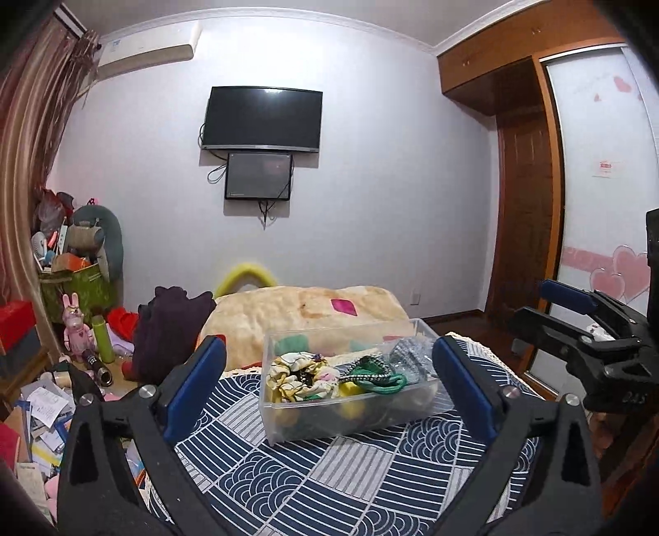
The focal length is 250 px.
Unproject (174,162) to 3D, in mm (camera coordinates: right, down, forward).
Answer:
(-986, -658, 1278)

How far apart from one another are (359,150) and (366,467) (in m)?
1.731

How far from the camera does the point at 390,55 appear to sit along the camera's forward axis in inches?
58.38

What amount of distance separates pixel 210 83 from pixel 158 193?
80.9cm

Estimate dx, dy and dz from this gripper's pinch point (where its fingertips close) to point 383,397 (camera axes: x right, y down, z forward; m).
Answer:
(0.057, 0.106, 0.114)

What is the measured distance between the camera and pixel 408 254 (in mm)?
1888

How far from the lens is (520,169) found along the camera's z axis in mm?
1666

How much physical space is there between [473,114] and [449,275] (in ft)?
5.209

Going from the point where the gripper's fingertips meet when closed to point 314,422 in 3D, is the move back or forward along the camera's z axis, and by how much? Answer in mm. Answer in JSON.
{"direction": "forward", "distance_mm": 110}

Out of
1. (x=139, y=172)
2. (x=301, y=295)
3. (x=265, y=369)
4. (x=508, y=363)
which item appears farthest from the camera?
(x=508, y=363)

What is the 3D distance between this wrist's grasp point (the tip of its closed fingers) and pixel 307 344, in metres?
0.274

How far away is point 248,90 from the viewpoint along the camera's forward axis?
48.98 inches

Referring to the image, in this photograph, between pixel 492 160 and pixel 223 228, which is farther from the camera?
pixel 492 160

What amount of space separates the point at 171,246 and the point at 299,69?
4.805ft

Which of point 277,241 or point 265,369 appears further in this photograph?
point 277,241

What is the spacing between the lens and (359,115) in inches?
60.78

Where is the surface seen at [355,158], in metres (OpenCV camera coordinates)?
(0.168, -0.733, 1.607)

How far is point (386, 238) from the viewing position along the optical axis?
180.4 centimetres

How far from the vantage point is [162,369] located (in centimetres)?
55.2

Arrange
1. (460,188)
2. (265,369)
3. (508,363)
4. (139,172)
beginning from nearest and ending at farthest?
(265,369), (139,172), (508,363), (460,188)

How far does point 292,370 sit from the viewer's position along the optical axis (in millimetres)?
277

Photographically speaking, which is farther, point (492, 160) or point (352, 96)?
point (492, 160)

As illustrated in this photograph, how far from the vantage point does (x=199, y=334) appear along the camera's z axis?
0.667m

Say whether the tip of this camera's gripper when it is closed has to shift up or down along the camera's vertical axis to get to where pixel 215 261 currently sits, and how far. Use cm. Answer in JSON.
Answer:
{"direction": "up", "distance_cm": 7.0}

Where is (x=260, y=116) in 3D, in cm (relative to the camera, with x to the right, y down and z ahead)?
(-43.0, -92.1, 131.2)

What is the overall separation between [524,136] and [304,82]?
6.290 feet

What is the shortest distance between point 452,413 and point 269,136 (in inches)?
61.57
